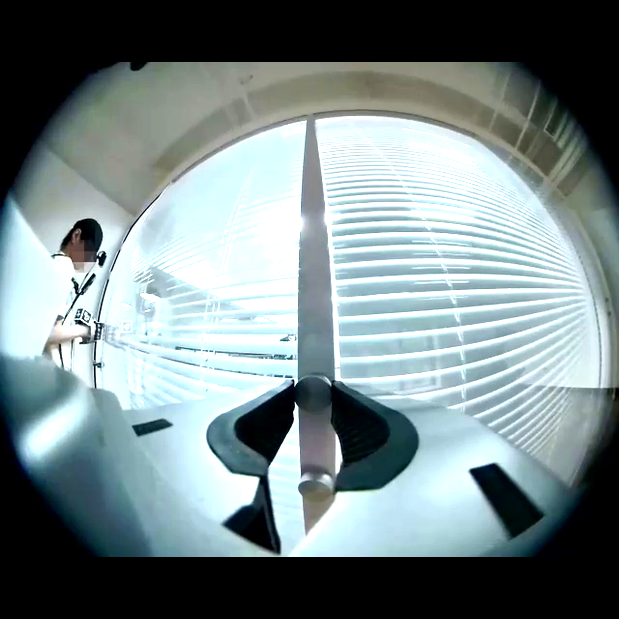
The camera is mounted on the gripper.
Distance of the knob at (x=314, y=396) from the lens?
~0.102m
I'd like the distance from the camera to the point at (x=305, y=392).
~0.103m
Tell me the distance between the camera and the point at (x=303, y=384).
~0.103m
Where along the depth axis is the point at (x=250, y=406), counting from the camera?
~0.063m
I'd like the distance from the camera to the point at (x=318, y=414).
~0.100m
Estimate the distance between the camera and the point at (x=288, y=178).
~0.208m
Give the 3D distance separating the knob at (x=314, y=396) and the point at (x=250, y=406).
~0.054m
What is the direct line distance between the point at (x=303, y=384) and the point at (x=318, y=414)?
~0.029m
